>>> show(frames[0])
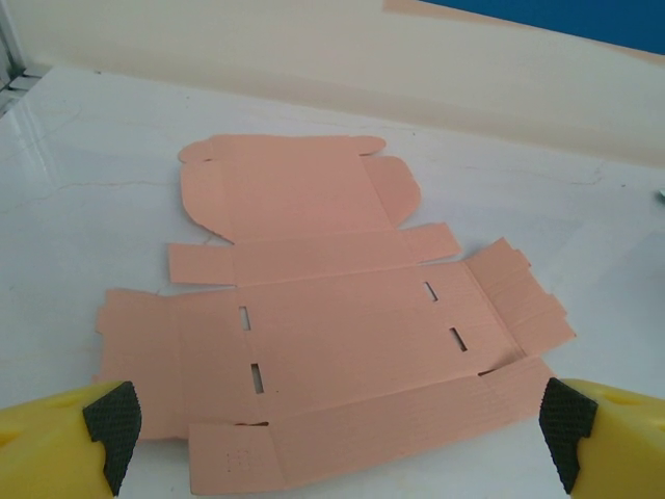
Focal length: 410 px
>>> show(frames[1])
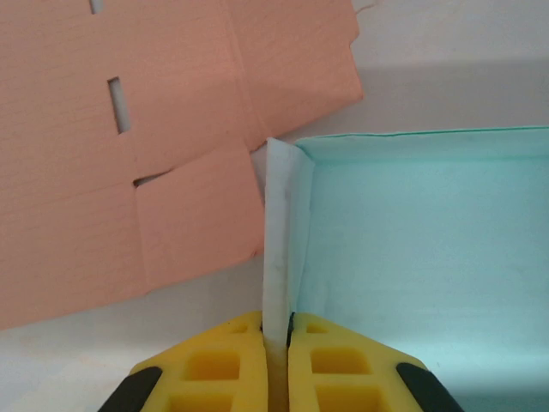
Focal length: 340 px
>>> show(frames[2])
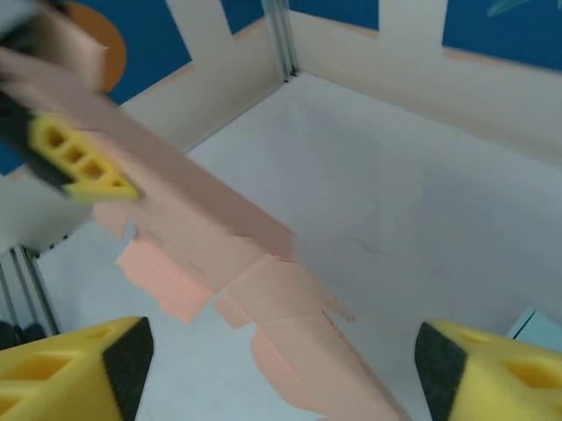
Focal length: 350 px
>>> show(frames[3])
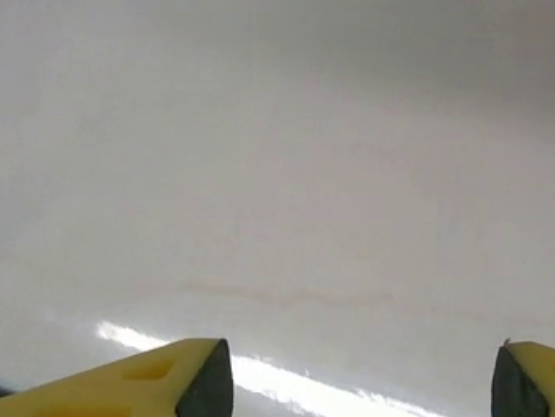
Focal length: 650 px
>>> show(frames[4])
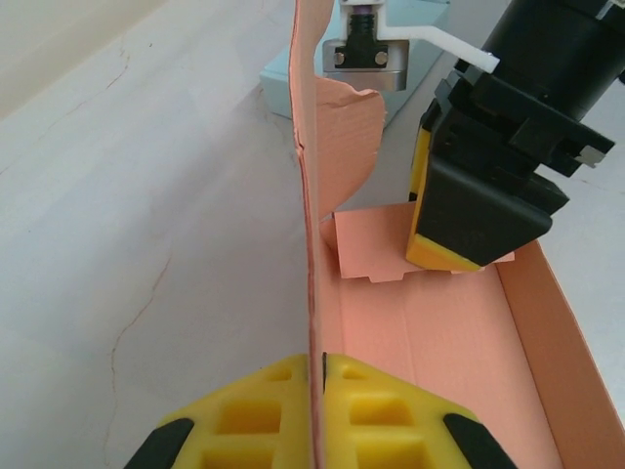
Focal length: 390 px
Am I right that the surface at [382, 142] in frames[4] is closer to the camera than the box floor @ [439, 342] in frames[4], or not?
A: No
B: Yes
A
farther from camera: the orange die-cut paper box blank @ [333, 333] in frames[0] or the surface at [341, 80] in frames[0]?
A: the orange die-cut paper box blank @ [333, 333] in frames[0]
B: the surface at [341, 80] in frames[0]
B
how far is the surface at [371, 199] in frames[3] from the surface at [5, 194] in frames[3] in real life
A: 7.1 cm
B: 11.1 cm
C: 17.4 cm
C
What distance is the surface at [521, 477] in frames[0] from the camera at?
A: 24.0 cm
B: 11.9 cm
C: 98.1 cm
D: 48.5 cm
A
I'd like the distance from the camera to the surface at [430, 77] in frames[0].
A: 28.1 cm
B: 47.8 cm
B
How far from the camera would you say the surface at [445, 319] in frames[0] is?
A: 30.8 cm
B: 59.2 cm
A
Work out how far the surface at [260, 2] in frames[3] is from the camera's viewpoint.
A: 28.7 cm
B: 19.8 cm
A
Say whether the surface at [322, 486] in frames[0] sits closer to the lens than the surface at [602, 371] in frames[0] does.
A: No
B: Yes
B
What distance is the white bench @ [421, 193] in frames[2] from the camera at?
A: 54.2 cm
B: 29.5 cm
A
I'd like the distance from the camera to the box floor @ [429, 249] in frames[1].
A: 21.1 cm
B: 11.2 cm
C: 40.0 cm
B
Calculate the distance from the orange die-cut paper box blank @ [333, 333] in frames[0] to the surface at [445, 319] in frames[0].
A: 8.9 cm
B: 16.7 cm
A
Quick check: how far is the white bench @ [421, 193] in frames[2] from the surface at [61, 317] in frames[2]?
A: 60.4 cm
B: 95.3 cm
A
